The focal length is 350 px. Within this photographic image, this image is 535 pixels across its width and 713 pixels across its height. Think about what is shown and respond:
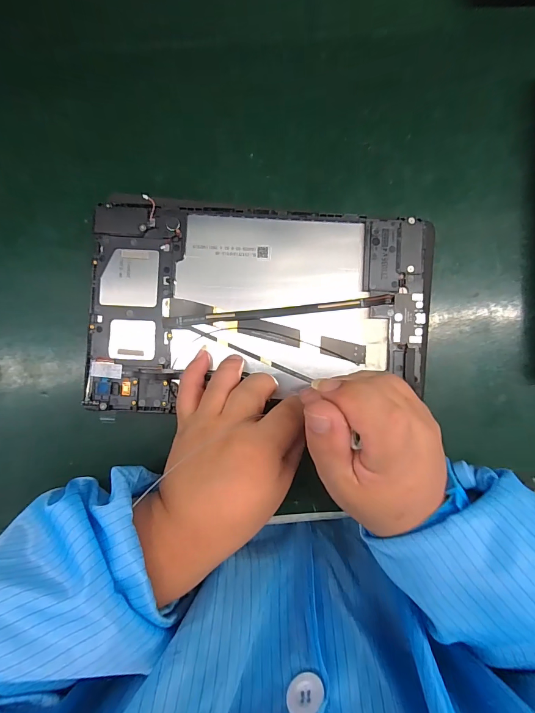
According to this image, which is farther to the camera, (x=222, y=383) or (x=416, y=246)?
(x=416, y=246)

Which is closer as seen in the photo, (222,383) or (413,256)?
(222,383)

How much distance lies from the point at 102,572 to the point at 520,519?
21.2 centimetres

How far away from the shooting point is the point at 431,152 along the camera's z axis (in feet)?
0.947

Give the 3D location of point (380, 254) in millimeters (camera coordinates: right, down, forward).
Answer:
(82, -74, 255)

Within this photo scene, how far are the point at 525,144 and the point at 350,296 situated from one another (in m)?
0.192

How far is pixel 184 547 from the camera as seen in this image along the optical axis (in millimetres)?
193

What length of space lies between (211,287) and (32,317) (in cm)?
15.1

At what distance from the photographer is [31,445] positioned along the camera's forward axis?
273 mm

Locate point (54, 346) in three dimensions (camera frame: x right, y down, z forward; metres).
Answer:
(-0.169, -0.008, 0.278)

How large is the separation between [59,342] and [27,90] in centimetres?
20.7

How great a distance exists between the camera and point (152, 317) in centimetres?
25.3

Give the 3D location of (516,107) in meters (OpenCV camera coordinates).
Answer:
(0.201, -0.201, 0.283)

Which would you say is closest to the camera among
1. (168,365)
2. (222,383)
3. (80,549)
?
(80,549)

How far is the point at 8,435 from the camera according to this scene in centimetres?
27.4

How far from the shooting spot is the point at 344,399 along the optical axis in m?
0.163

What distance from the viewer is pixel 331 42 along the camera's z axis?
0.944 feet

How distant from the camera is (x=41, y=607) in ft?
0.549

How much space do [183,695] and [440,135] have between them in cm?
40.4

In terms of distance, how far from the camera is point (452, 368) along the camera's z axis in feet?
0.928

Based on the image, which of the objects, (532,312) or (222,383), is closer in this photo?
(222,383)

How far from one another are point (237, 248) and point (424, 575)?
0.764 ft

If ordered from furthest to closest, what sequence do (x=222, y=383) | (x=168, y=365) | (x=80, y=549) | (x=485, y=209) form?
(x=485, y=209) > (x=168, y=365) > (x=222, y=383) > (x=80, y=549)
